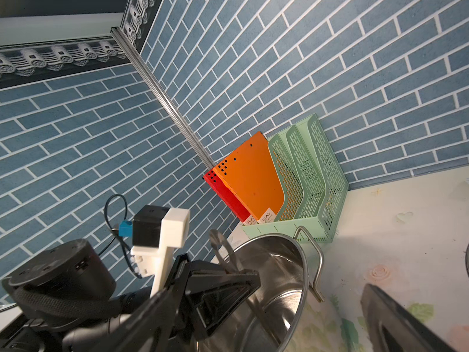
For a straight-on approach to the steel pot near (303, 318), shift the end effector 5.4 cm to the right and 18.1 cm down.
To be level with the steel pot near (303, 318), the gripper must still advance 9.8 cm.
